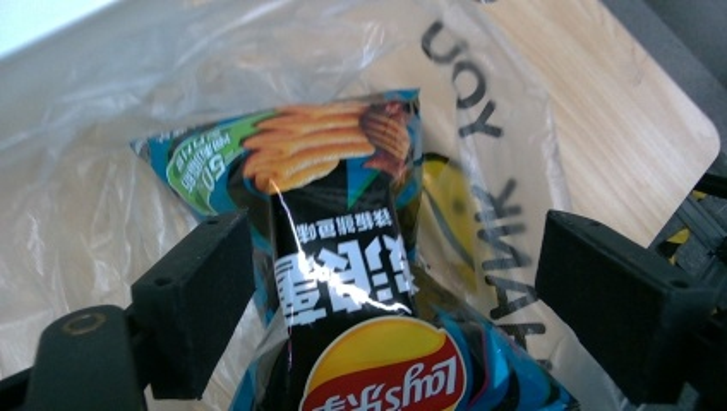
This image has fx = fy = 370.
### Depth reading at pixel (350,84)? Tell me briefly.
Looking through the camera, pixel (350,84) is about 0.218 m away.

### Depth reading at the chip bag at pixel (343,257)? Tell me briefly.
Looking through the camera, the chip bag at pixel (343,257) is about 0.127 m away.

### Depth reading at pixel (443,310)? Tell me briefly.
Looking through the camera, pixel (443,310) is about 0.141 m away.

### Depth reading at pixel (216,194)? Tell me briefly.
Looking through the camera, pixel (216,194) is about 0.158 m away.

### Depth reading at pixel (86,182)? Tell me briefly.
Looking through the camera, pixel (86,182) is about 0.200 m away.

### Depth reading at pixel (470,331)? Tell me briefly.
Looking through the camera, pixel (470,331) is about 0.143 m away.

### So how far is pixel (443,310) from the chip bag at pixel (343,257)? Tell me briefly.
Taking depth into account, pixel (443,310) and the chip bag at pixel (343,257) are 0.045 m apart.

### Find the depth of pixel (258,142). Tell me briefly.
The distance from the camera to pixel (258,142) is 0.154 m.

